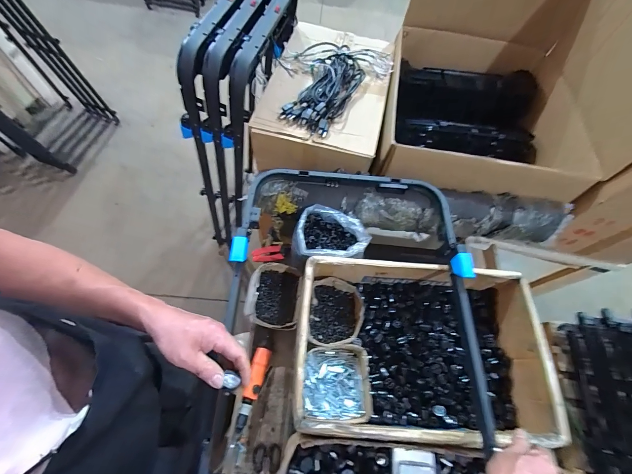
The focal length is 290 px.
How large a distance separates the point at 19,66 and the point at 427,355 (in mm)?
2756

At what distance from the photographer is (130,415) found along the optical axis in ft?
1.064

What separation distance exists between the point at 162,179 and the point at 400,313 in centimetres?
173.1

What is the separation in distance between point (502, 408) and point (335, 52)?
107.0 cm

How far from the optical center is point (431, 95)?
1018mm

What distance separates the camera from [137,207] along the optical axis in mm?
1754

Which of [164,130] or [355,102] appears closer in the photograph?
[355,102]

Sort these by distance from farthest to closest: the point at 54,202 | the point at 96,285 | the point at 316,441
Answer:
1. the point at 54,202
2. the point at 316,441
3. the point at 96,285

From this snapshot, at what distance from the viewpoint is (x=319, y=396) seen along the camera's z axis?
2.122 feet

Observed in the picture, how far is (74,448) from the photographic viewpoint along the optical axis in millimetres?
241

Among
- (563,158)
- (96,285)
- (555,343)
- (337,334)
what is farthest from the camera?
(555,343)

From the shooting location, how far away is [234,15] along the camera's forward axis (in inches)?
30.03

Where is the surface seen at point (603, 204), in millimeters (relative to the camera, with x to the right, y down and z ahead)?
(729, -82, 725)

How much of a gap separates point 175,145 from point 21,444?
6.542 feet

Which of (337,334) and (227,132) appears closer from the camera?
(337,334)

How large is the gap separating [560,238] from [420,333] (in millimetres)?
574

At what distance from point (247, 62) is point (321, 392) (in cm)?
81.1

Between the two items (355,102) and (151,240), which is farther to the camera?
(151,240)

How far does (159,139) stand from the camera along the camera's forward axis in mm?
1957

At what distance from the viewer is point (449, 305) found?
2.464 ft

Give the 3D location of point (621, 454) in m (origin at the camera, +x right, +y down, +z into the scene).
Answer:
(1.150, 0.818, 1.073)

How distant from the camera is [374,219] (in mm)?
767

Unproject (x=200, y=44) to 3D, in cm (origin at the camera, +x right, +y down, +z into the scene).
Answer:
(-28.8, -47.9, 71.0)
